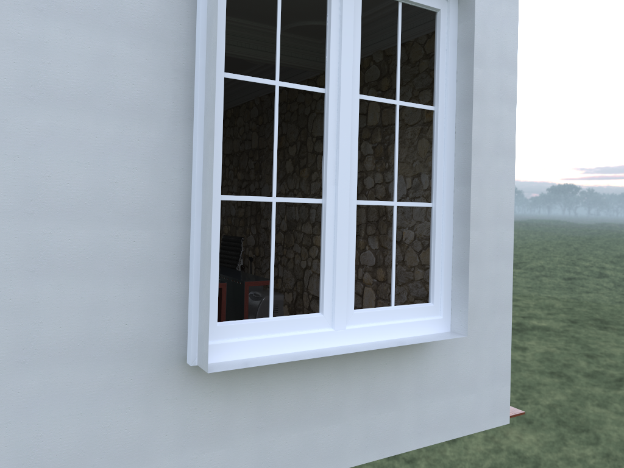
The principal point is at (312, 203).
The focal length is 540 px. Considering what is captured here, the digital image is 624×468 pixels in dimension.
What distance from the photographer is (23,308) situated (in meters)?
2.08

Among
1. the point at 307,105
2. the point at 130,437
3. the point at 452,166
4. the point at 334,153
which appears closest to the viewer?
the point at 130,437

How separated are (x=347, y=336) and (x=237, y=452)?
0.75 meters

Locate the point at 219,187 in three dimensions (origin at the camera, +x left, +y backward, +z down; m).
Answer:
(0.41, -2.37, -0.07)

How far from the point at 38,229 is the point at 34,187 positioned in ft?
0.54

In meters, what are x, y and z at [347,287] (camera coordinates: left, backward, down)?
(-0.18, -2.73, 0.43)

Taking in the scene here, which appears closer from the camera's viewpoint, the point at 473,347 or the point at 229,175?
the point at 473,347

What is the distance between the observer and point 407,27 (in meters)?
4.42

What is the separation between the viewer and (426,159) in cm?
426

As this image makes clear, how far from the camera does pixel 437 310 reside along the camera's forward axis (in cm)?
305

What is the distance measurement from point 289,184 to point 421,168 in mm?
2194

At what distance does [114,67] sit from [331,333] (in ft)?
5.15

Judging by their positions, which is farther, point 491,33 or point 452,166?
point 491,33

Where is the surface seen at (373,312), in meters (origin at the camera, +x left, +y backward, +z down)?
(-0.32, -2.81, 0.57)

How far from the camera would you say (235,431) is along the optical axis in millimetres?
2544

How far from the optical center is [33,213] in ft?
6.89

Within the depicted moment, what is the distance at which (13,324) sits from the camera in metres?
2.07

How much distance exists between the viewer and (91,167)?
7.25 feet

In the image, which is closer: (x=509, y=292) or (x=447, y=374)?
(x=447, y=374)

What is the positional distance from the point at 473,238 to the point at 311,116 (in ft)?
9.37

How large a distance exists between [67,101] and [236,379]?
1.44 m

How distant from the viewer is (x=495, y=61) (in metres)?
3.46

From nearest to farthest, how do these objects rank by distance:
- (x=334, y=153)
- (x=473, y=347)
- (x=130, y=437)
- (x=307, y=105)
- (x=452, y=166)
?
(x=130, y=437)
(x=334, y=153)
(x=452, y=166)
(x=473, y=347)
(x=307, y=105)
